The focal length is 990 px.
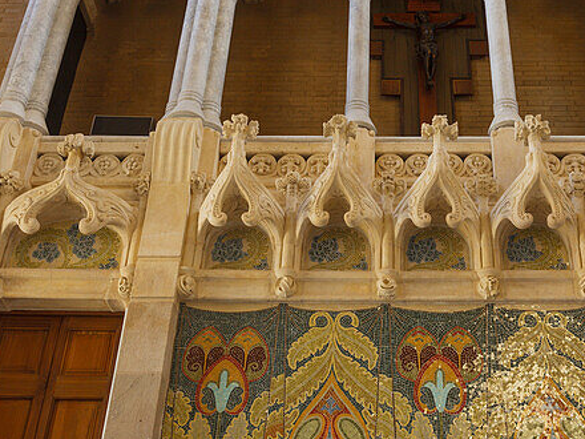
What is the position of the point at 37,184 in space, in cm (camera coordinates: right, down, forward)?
(-183, -27, 750)

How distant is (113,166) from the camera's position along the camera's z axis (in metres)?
7.53

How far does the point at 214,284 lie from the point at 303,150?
126 centimetres

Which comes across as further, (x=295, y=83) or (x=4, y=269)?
(x=295, y=83)

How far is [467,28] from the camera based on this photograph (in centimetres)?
1024

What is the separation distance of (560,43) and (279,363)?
510 centimetres

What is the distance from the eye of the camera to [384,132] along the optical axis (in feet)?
31.6

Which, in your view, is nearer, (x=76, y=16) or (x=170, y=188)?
(x=170, y=188)

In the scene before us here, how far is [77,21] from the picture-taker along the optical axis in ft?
31.8

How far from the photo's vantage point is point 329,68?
9.91 meters

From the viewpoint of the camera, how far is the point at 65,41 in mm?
8584

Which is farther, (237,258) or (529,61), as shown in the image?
(529,61)

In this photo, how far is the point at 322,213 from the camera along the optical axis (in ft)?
22.7

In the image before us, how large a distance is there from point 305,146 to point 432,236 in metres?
1.21

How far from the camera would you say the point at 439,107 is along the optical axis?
969cm

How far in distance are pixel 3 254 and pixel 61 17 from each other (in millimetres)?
2346

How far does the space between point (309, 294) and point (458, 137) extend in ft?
5.77

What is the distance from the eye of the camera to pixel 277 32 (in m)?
10.2

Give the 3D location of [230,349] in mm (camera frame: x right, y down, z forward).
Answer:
(-398, 858, 6817)

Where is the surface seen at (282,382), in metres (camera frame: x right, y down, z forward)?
(-0.05, 1.06, 6.65)

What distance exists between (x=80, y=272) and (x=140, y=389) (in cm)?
112
